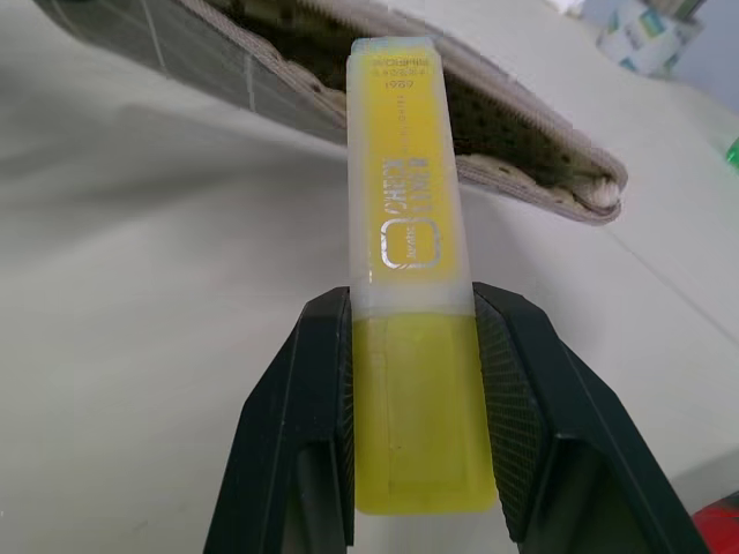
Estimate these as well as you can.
Input: Grasp planning: width of the highlighter? Round it. Write numbers in words.
Output: one inch
Input: How far away from the viewer does the highlighter sit? Round it. Write numbers in words.
Output: three inches
